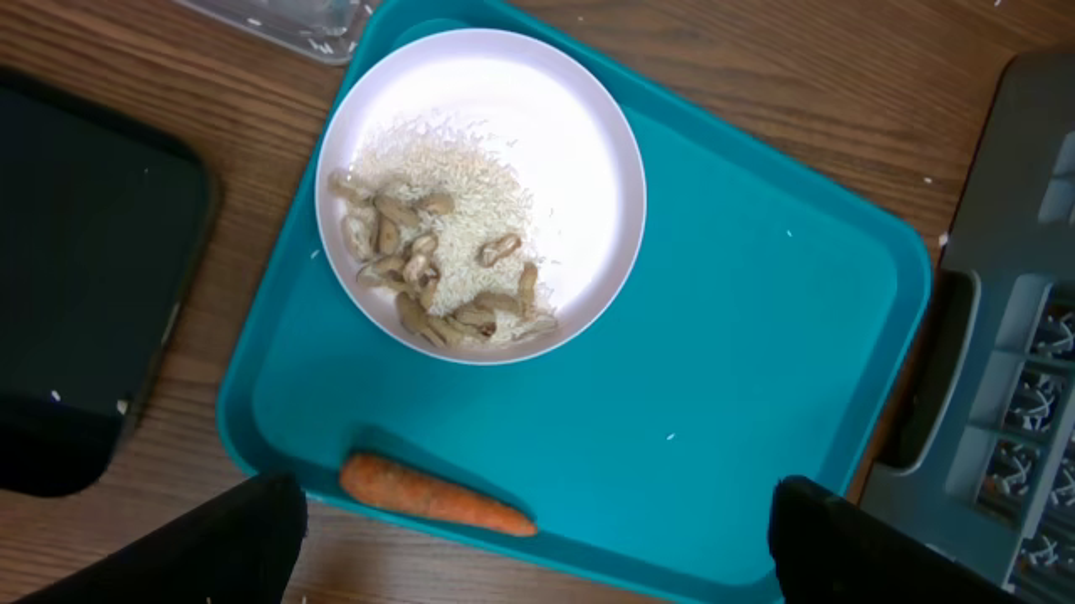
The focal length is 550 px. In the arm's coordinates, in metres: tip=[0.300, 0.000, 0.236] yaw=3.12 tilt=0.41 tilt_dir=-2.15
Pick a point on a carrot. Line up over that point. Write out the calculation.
Carrot: at (382, 484)
Spot straight below the gripper: (449, 322)
Offset right in the picture ≈ -0.039 m
Offset up in the picture ≈ -0.091 m
Picture right, in the arm's axes = (cos(yaw), sin(yaw)) = (cos(3.12), sin(3.12)) = (-1.000, 0.022)
Picture up, in the arm's axes = (-sin(yaw), cos(yaw)) = (-0.022, -1.000)
Move = offset right × picture right + offset up × picture up = -0.039 × (-1.000, 0.022) + (-0.091) × (-0.022, -1.000) = (0.041, 0.090) m
Target = tip + move = (0.300, 0.000) + (0.041, 0.090) = (0.341, 0.090) m
Length of the move = √(0.041² + 0.090²) = 0.099 m
Lined up before moving (within 0.02 m)? 0.099 ≥ 0.02, so no
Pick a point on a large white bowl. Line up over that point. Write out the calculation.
Large white bowl: at (491, 74)
Spot straight below the gripper: (449, 322)
Offset right in the picture ≈ 0.026 m
Offset up in the picture ≈ 0.141 m
Picture right, in the arm's axes = (cos(yaw), sin(yaw)) = (cos(3.12), sin(3.12)) = (-1.000, 0.022)
Picture up, in the arm's axes = (-sin(yaw), cos(yaw)) = (-0.022, -1.000)
Move = offset right × picture right + offset up × picture up = 0.026 × (-1.000, 0.022) + 0.141 × (-0.022, -1.000) = (-0.029, -0.140) m
Target = tip + move = (0.300, 0.000) + (-0.029, -0.140) = (0.271, -0.140) m
Length of the move = √((-0.029)² + (-0.140)²) = 0.143 m
Lined up before moving (within 0.02 m)? 0.143 ≥ 0.02, so no
